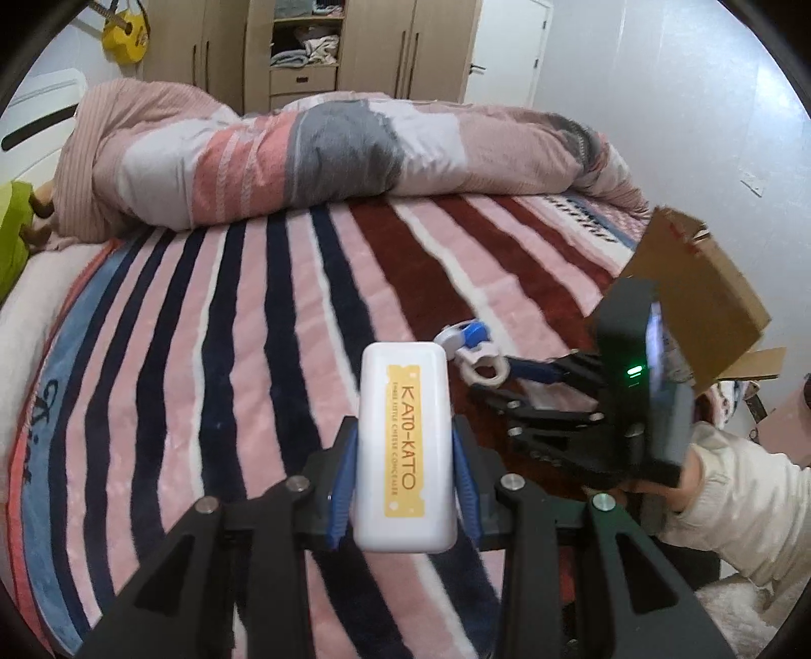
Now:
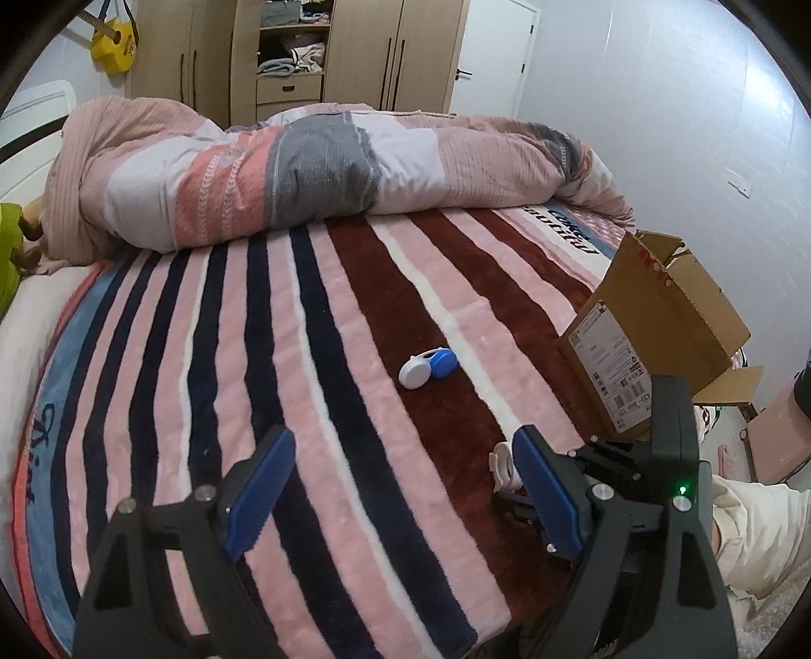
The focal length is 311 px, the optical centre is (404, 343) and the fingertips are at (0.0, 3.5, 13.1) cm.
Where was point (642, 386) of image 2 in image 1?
[672, 362]
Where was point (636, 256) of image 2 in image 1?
[665, 229]
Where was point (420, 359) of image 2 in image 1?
[453, 330]
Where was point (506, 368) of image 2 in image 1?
[537, 344]
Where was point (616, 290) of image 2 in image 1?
[646, 262]
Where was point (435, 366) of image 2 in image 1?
[468, 338]
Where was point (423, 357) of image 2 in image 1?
[456, 328]
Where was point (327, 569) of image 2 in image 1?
[355, 555]
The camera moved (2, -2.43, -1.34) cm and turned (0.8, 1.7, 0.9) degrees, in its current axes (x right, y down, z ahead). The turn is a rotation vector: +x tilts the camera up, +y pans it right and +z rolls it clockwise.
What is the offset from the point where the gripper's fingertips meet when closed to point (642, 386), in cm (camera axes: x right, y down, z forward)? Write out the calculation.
Match in image 1: (672, 362)
Lens distortion: too large to triangulate
Depth by eye ≈ 23.6 cm
Right of the camera ≈ 23.2 cm
Down from the camera ≈ 4.2 cm
Offset = (right, down, depth) − fingertips = (23.2, 4.2, 23.6) − (0.0, 3.5, 13.1) = (23.2, 0.7, 10.5) cm
Between the fingers? no
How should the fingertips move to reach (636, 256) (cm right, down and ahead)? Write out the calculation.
Match in image 1: (665, 229)
Lens distortion: too large to triangulate
Depth by eye ≈ 21.0 cm
Right of the camera ≈ 20.4 cm
Down from the camera ≈ -7.7 cm
Offset = (right, down, depth) − fingertips = (20.4, -7.7, 21.0) − (0.0, 3.5, 13.1) = (20.4, -11.2, 7.9) cm
Between the fingers? no
